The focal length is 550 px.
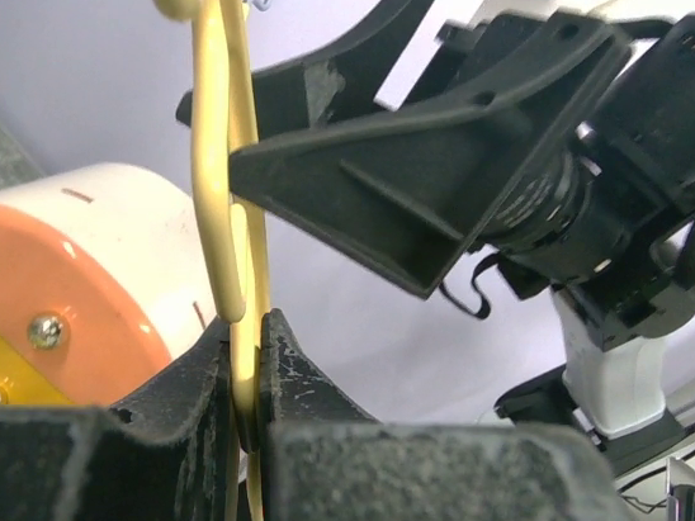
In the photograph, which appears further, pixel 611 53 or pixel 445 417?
pixel 445 417

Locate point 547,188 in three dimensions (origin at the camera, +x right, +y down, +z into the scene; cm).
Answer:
(7.8, -2.9, 22.7)

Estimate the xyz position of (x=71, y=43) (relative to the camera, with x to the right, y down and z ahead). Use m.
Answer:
(-0.383, -0.302, 0.714)

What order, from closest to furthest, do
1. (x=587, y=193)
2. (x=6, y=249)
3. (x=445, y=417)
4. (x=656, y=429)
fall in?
(x=587, y=193) < (x=6, y=249) < (x=656, y=429) < (x=445, y=417)

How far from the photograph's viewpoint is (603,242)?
10.51 inches

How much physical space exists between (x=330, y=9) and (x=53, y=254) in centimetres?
48.0

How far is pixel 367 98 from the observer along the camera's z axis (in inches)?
9.50

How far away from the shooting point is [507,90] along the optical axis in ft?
0.547

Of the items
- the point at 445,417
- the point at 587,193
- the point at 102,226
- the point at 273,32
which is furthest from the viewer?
the point at 445,417

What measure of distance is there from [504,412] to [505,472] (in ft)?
1.730

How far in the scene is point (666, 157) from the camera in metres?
0.241

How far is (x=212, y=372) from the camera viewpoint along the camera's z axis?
9.7 centimetres

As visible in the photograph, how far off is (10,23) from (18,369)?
64.5cm

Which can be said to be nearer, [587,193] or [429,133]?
[429,133]

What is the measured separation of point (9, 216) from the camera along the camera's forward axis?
0.286 meters

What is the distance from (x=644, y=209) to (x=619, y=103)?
50 millimetres

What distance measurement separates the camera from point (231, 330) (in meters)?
0.116

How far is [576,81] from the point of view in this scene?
0.172 meters

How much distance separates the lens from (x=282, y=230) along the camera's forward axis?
71.7cm

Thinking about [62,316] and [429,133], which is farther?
[62,316]

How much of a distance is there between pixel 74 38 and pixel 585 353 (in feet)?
2.377

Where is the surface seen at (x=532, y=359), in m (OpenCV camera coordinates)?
(0.221, 0.120, 0.696)

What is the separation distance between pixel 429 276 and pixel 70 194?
259mm
